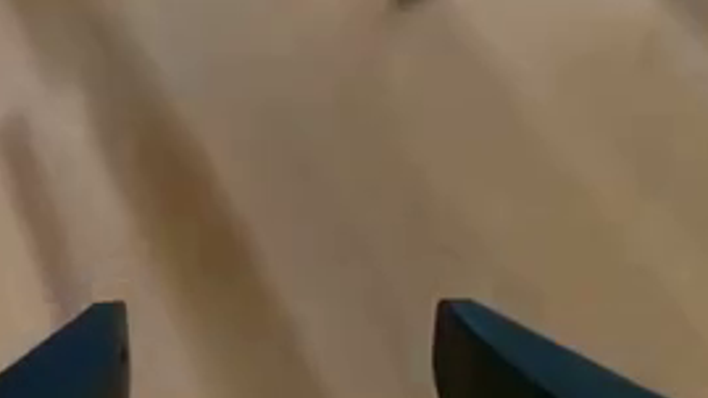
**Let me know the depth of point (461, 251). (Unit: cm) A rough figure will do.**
Approximately 35 cm.

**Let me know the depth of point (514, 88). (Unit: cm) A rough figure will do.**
Approximately 38 cm.

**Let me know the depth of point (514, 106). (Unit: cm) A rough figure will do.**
Approximately 38 cm.

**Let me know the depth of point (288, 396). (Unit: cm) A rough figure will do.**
Approximately 32 cm.

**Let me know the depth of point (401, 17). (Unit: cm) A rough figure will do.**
Approximately 40 cm.

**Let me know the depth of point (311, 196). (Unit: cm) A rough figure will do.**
Approximately 36 cm.

